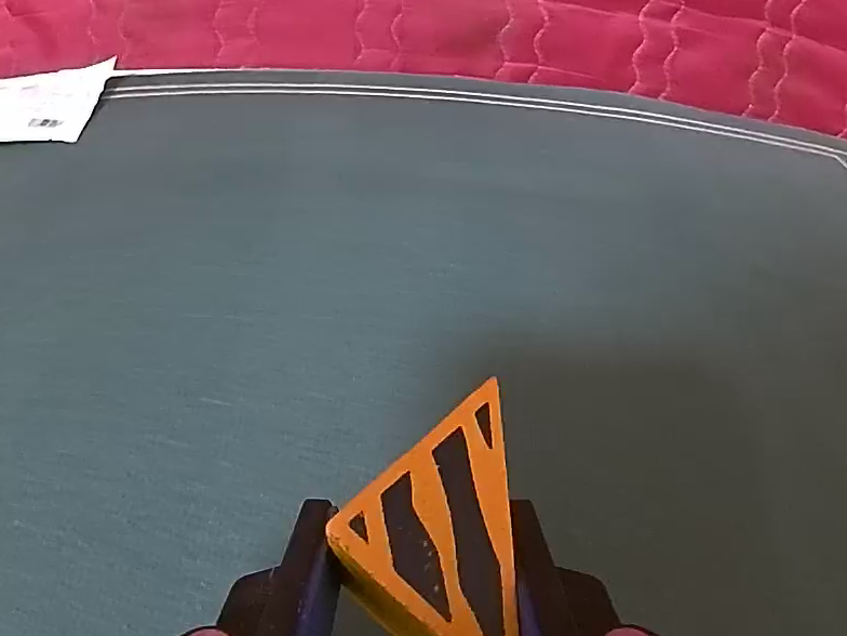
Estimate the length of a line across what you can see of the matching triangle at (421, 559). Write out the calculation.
True span ≈ 2.6 cm
Edges: (342, 567), (514, 550)
Apparent span = √((514 − 342)² + (567 − 550)²) = 173 px
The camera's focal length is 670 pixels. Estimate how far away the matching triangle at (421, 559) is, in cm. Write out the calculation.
Depth = focal length × true span ÷ apparent span = 670 × 2.6 ÷ 173 = 10.1 cm
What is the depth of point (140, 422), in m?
0.19
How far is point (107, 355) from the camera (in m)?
0.21
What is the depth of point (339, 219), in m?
0.28
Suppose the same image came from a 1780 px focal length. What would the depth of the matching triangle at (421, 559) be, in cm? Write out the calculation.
Depth = focal length × true span ÷ apparent span = 1780 × 2.6 ÷ 173 = 26.8 cm
